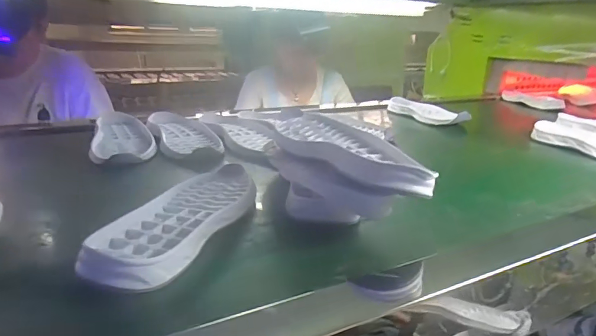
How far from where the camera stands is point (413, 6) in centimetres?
134.7

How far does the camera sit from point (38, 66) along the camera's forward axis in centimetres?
116.2

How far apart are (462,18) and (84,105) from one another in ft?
3.837

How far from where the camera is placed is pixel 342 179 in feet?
1.322

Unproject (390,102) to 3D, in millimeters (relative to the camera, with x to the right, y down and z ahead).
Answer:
(225, -159, 1039)

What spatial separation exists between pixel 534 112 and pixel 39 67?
1.324 metres

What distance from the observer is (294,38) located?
4.872 ft

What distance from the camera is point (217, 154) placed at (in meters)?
0.607

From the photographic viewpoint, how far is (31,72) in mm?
1162

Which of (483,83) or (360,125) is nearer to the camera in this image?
(360,125)

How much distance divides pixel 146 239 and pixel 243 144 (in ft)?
1.101

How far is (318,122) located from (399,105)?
0.521 m

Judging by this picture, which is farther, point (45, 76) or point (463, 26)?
point (463, 26)

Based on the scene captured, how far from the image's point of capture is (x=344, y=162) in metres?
0.407

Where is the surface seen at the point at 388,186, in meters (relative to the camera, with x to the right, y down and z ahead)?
(0.078, 0.015, 0.366)

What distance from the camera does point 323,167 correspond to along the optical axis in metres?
0.432

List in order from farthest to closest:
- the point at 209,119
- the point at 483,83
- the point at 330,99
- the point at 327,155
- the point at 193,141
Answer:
the point at 330,99, the point at 483,83, the point at 209,119, the point at 193,141, the point at 327,155

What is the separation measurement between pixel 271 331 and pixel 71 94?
0.919 m

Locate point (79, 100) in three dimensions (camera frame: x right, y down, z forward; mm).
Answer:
(-602, -185, 1178)

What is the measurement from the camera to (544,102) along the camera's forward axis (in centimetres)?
115.4

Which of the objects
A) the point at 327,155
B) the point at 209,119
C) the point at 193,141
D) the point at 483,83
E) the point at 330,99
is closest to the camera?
the point at 327,155

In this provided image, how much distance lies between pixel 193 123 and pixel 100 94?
593 millimetres

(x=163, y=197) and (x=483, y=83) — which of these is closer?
(x=163, y=197)
